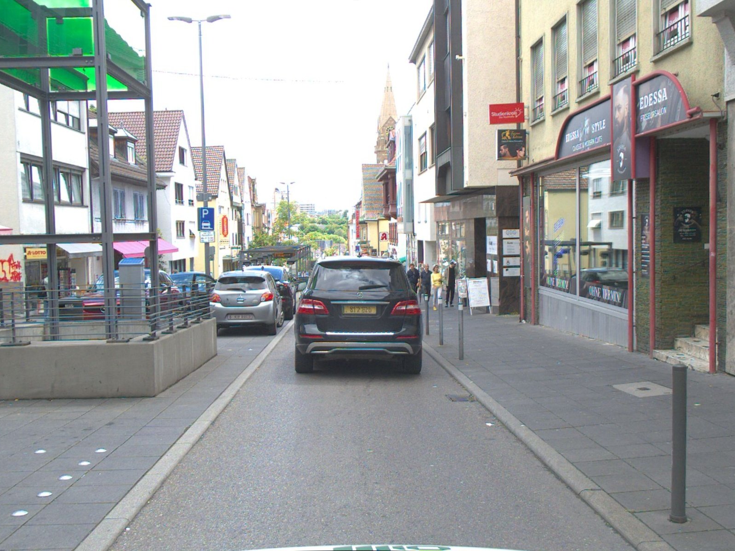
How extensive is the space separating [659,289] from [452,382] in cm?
345

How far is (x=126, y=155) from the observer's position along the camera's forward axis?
44.3 metres

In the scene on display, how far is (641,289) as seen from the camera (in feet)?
39.0

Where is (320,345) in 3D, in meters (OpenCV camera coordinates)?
(-0.65, 0.92, 10.28)

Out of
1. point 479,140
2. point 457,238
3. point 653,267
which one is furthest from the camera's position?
point 457,238

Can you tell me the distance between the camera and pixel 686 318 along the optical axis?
36.5 feet

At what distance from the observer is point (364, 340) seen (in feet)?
33.6

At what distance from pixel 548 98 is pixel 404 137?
28.9m

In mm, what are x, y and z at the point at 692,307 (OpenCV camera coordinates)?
(4827, 449, 11103)

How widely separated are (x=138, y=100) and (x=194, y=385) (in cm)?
491

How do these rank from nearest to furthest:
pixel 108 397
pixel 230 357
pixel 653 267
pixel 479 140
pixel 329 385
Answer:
pixel 108 397
pixel 329 385
pixel 653 267
pixel 230 357
pixel 479 140

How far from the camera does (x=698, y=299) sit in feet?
36.3

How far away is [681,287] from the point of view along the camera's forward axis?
11.1 meters

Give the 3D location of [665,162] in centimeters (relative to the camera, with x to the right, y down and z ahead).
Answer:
(437, -158, 1095)

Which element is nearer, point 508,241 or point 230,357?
point 230,357

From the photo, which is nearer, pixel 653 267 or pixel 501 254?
pixel 653 267

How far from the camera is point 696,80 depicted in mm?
9856

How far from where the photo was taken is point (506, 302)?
72.8 ft

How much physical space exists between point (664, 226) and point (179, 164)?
48.4 meters

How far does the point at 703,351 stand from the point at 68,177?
1223 inches

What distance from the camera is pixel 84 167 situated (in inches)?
1400

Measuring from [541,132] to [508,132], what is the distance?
1.02 metres

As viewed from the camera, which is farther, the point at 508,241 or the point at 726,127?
the point at 508,241
